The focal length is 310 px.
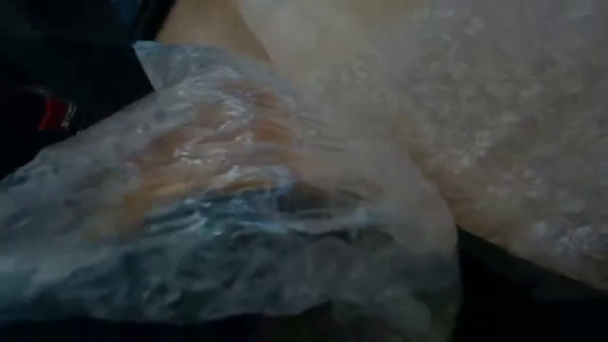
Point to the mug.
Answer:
[218, 162]

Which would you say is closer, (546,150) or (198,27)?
(546,150)

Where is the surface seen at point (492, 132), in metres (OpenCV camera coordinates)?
(0.077, -0.016, 0.125)

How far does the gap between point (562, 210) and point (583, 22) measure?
0.07 meters

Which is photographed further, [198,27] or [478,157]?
[198,27]

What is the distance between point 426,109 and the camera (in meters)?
0.15

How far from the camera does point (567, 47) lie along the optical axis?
114 mm

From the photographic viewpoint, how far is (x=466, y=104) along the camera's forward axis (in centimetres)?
13.5

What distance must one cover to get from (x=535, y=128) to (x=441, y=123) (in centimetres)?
3.6

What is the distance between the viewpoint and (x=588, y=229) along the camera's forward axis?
9.7cm

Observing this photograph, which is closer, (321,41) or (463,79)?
(463,79)

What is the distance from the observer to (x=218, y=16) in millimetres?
369

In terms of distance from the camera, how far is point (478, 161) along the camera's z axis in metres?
0.12

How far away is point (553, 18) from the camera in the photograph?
120 mm

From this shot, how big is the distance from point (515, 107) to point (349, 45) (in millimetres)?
110

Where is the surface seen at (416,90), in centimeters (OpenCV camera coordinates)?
(5.6, -4.1, 15.4)

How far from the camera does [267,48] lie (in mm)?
270

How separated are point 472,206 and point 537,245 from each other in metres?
0.02
